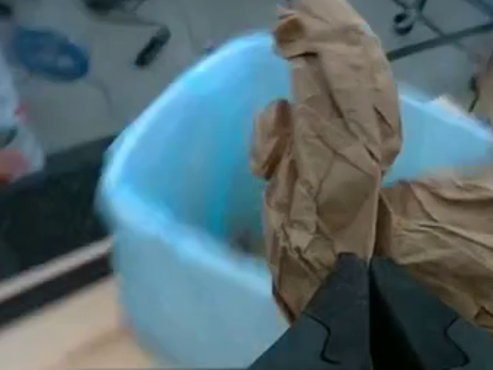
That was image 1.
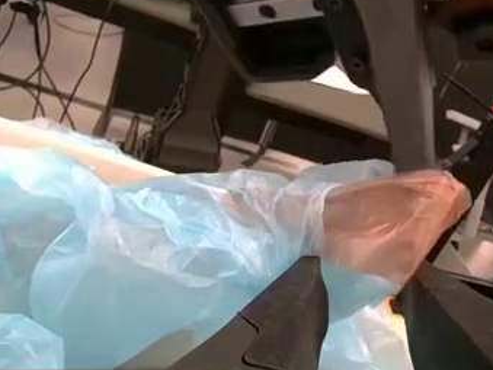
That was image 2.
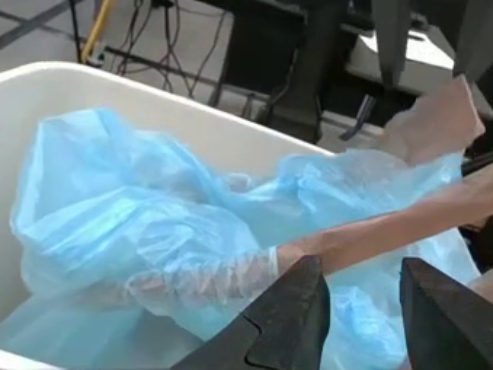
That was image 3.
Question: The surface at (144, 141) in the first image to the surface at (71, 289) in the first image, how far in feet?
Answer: approximately 0.9 ft

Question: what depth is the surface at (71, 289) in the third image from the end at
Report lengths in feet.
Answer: approximately 1.6 ft

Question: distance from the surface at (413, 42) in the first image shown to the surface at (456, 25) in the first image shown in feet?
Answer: approximately 1.5 ft

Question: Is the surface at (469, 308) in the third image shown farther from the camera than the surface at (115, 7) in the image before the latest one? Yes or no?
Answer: no

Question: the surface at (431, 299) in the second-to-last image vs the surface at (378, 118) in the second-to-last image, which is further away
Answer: the surface at (378, 118) in the second-to-last image

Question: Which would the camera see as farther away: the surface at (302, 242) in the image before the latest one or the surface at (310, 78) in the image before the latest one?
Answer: the surface at (310, 78) in the image before the latest one

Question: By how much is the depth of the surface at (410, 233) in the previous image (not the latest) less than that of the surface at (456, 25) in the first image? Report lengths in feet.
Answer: 8.8 ft

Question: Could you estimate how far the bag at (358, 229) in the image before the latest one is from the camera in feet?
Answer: approximately 0.3 ft

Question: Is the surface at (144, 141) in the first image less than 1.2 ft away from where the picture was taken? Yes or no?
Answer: yes

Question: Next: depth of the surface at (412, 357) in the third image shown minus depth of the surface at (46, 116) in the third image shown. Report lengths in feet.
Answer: approximately -0.6 ft

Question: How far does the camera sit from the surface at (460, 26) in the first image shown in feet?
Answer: approximately 9.1 ft

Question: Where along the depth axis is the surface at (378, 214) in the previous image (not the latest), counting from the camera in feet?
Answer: approximately 0.3 ft

